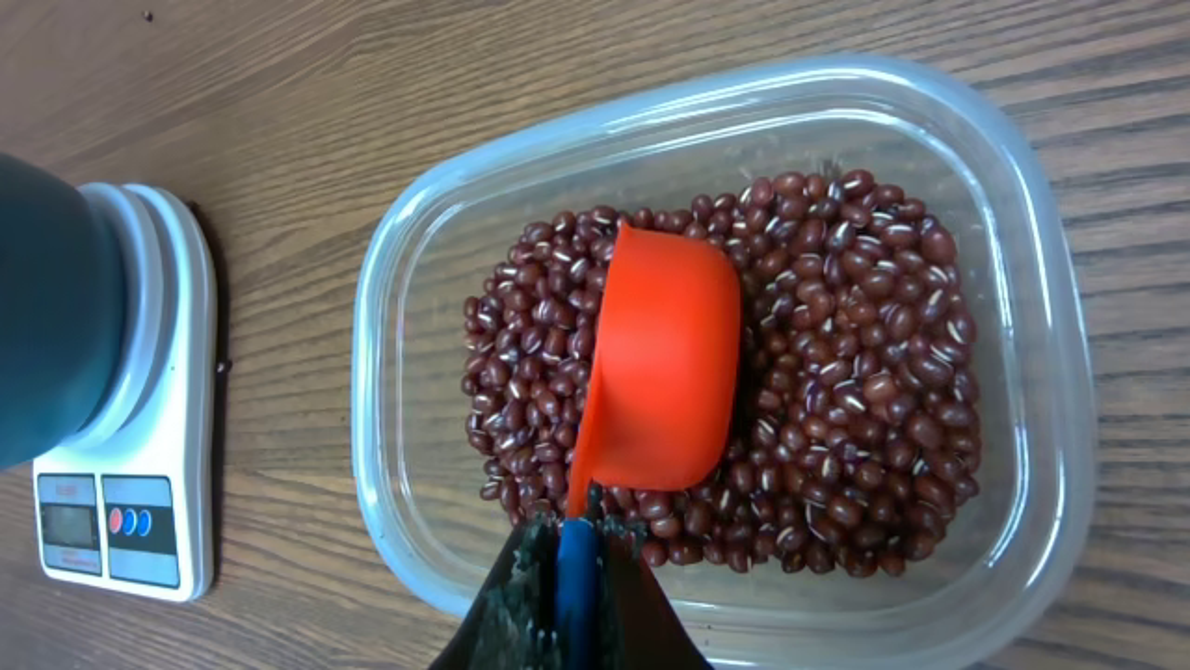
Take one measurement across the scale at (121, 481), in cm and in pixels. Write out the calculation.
Physical size ≈ 21.2 cm
Edges: (122, 590), (128, 184)
Apparent size = √((128 - 122)² + (590 - 184)²) = 406 px
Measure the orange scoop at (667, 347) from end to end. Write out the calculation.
Physical size ≈ 5.6 cm
Edges: (641, 488), (689, 238)
Apparent size = √((689 - 641)² + (488 - 238)²) = 255 px
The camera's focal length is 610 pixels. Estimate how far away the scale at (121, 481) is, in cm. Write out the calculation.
Depth = focal length × physical size / apparent size = 610 × 21.2 / 406 = 31.9 cm
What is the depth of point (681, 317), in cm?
12.2
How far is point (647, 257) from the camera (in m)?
0.129
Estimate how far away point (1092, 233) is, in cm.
14.9
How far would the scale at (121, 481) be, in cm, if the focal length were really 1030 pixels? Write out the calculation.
Depth = focal length × physical size / apparent size = 1030 × 21.2 / 406 = 53.8 cm
